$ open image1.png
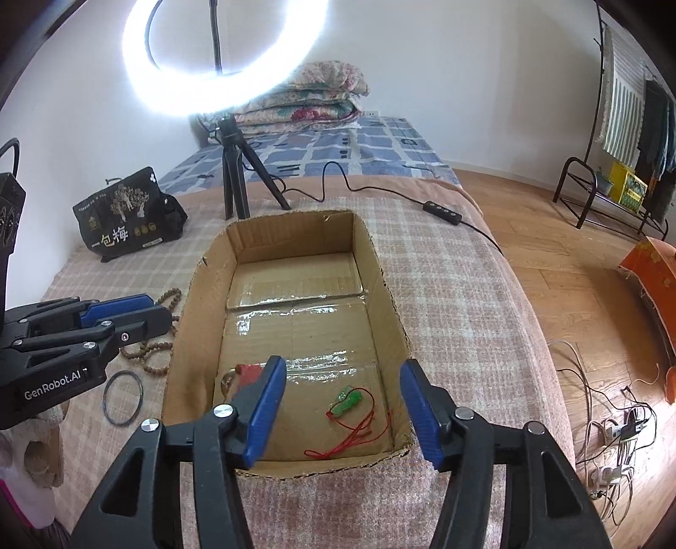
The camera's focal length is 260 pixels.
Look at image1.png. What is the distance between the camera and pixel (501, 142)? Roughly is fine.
about 125 cm
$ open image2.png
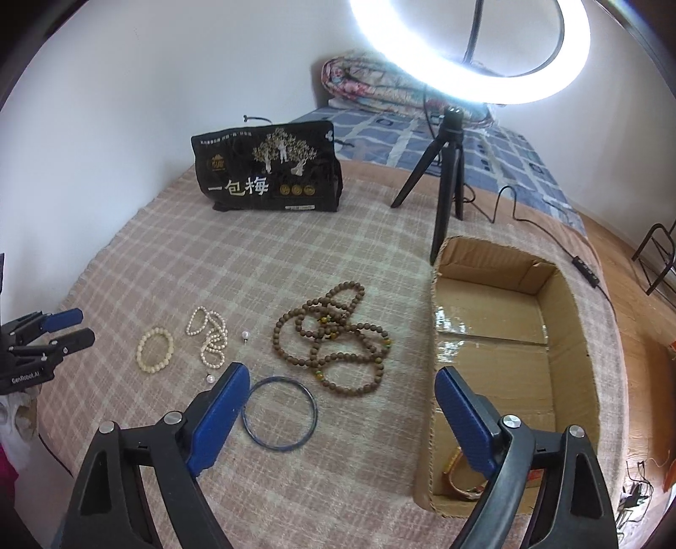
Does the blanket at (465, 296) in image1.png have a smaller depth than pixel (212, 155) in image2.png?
yes
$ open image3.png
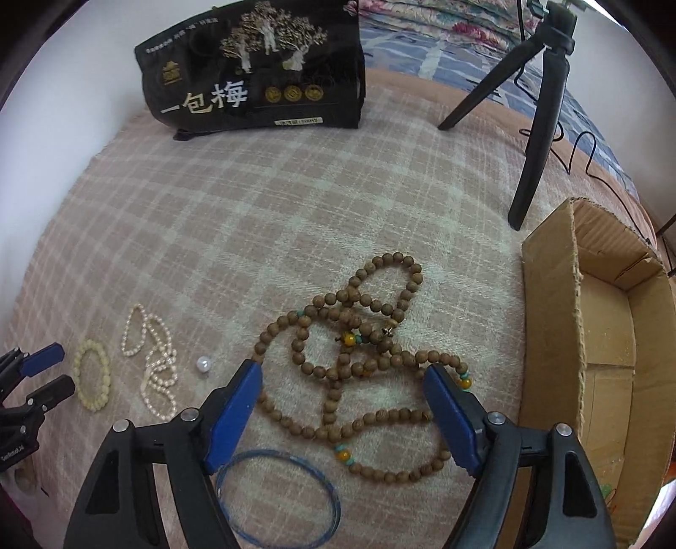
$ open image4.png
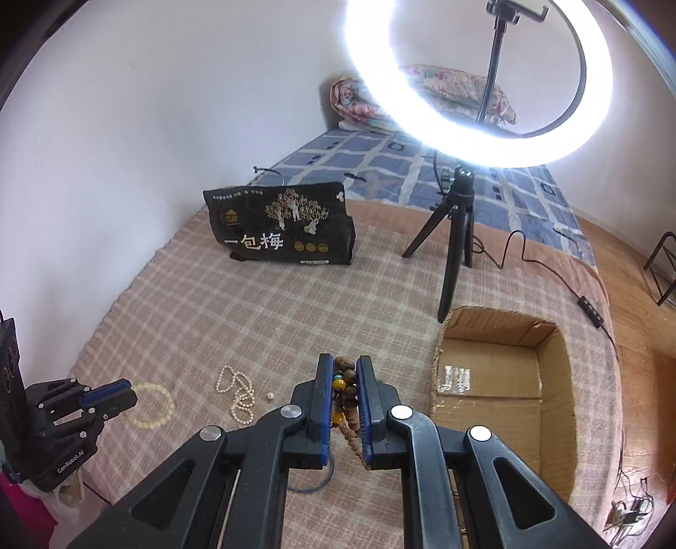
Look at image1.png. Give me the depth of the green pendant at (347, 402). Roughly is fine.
about 20 cm
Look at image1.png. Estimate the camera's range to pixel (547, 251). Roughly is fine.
about 87 cm
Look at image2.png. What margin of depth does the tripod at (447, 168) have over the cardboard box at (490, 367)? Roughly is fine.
about 4 cm
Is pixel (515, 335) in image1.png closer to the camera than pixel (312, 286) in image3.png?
no
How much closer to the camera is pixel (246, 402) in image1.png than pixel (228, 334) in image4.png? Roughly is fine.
27 cm
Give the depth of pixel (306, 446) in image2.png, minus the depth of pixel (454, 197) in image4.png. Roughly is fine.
-8 cm
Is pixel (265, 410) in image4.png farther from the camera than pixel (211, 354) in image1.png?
yes
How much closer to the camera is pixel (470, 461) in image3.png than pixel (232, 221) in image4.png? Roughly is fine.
33 cm
